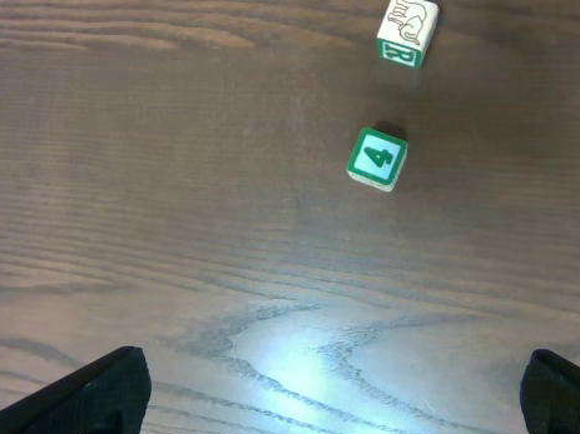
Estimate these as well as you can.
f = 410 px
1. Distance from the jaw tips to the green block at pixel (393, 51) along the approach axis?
215 mm
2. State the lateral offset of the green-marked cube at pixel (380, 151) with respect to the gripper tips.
Right by 30 mm
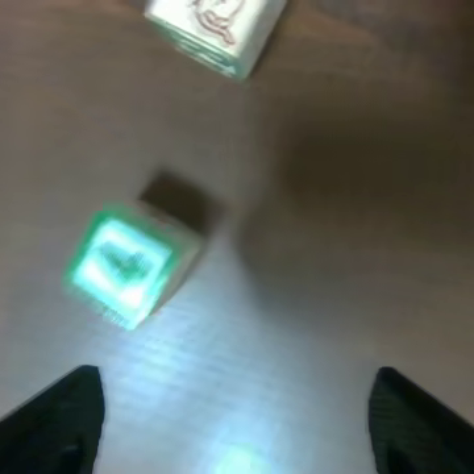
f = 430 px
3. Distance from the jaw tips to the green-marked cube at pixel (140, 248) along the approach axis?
43 mm
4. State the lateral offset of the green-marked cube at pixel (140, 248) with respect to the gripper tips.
Left by 27 mm
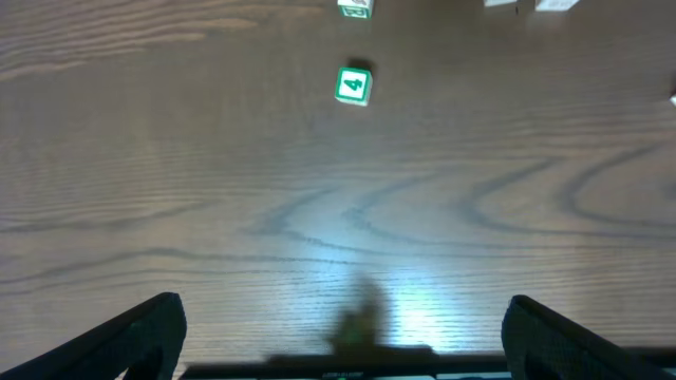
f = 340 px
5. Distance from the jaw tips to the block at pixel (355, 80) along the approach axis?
265 mm
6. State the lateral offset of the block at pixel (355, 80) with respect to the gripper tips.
Right by 14 mm
